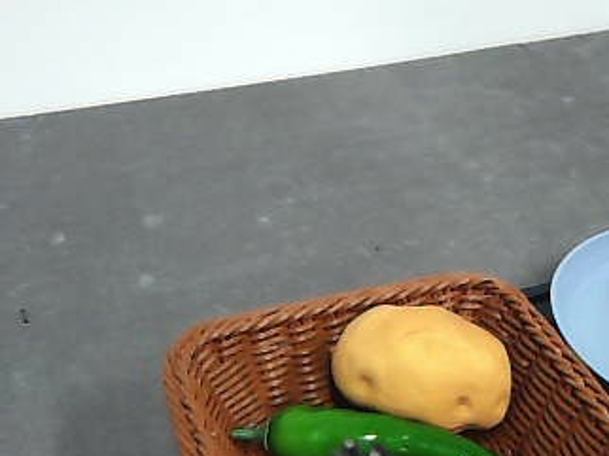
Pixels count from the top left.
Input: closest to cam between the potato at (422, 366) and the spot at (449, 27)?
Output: The potato at (422, 366)
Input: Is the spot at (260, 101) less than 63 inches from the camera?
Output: Yes
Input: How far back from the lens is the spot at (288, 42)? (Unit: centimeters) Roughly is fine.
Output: 82 centimeters
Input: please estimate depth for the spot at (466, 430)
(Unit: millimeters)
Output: 441 millimeters
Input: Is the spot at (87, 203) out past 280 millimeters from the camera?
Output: Yes
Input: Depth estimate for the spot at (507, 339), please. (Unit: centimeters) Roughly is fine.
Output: 45 centimeters
